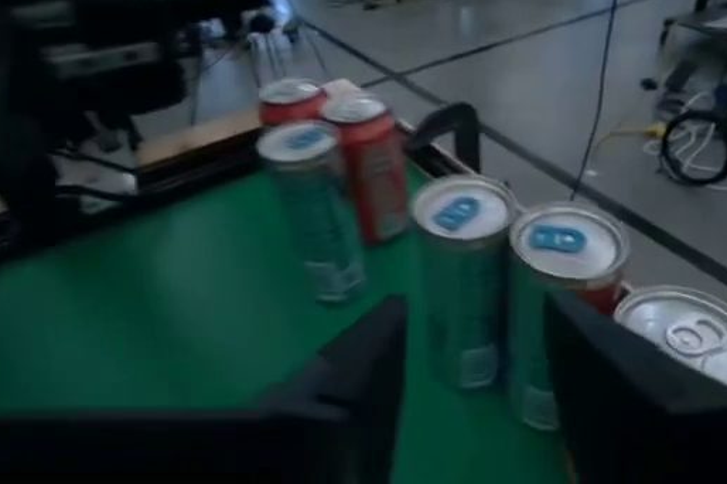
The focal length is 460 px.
Query: If someone dragged the red can at [355, 111] to the teal can at [566, 238], would that drag bring the object closer to the camera or farther from it?
Result: closer
Query: Looking at this photo, which direction (right or left) should the gripper shift to line up with the red can at [355, 111]?
Result: left
Query: The red can at [355, 111] is where the teal can at [566, 238] has to end up. Which way does it move, left or right?
Result: left
Query: What's the vertical direction in the image for the gripper to retreat from the red can at [355, 111]?
Result: down
Query: Should the red can at [355, 111] go down or up in the frame in order to reach the teal can at [566, 238]?
Result: down
